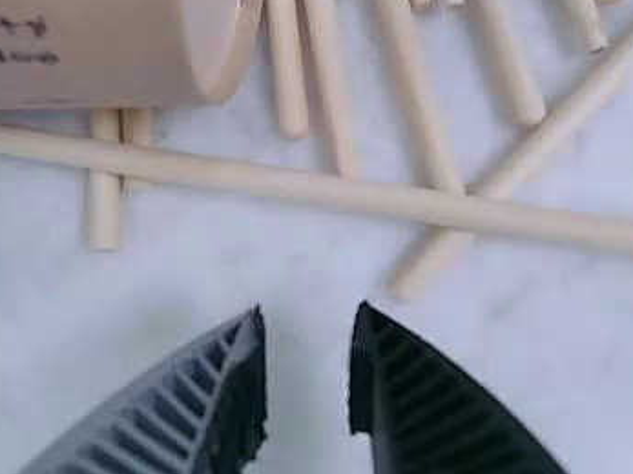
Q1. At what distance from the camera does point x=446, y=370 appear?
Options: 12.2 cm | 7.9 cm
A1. 12.2 cm

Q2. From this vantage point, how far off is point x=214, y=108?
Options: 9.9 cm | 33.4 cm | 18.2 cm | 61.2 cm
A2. 18.2 cm

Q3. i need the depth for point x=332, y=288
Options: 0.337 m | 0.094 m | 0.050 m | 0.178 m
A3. 0.178 m

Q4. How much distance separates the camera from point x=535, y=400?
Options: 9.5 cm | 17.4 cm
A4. 17.4 cm

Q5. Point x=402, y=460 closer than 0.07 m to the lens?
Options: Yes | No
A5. No

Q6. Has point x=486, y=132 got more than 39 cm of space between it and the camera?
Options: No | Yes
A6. No

